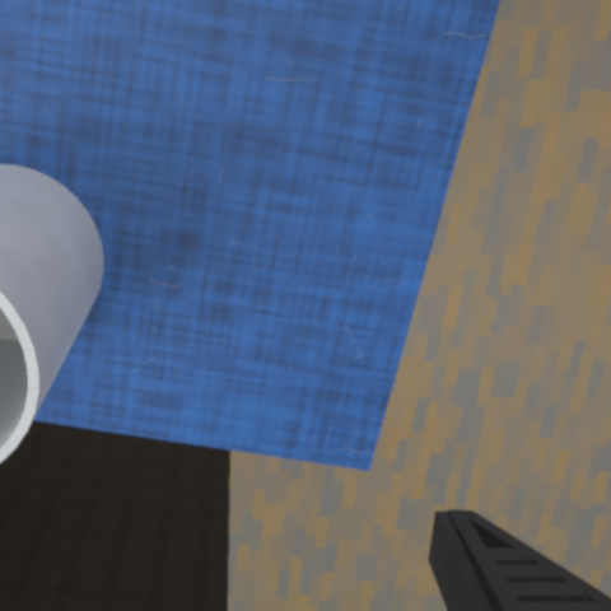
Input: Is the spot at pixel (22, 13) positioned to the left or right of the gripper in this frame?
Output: Measured against the claw, the spot at pixel (22, 13) lies left.
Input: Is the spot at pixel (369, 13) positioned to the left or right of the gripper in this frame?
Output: Measured against the claw, the spot at pixel (369, 13) lies right.
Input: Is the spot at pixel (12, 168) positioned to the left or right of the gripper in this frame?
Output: Measured against the claw, the spot at pixel (12, 168) lies left.
